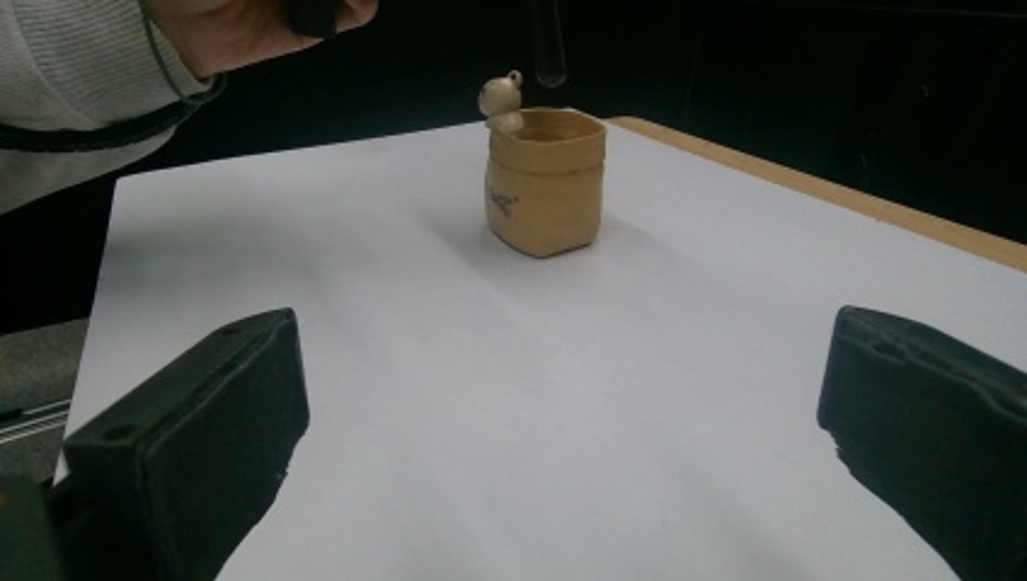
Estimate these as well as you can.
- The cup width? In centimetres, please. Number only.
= 7.6
